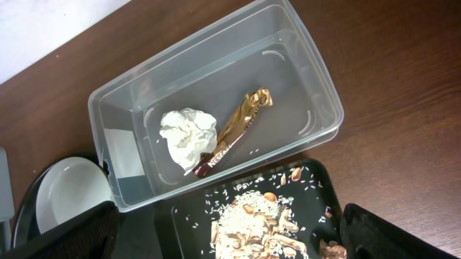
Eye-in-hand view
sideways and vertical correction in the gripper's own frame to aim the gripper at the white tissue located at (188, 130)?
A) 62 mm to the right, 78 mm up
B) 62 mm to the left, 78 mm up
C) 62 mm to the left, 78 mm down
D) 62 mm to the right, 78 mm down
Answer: C) 62 mm to the left, 78 mm down
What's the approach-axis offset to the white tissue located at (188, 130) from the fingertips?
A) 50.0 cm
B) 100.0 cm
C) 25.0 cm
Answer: C) 25.0 cm
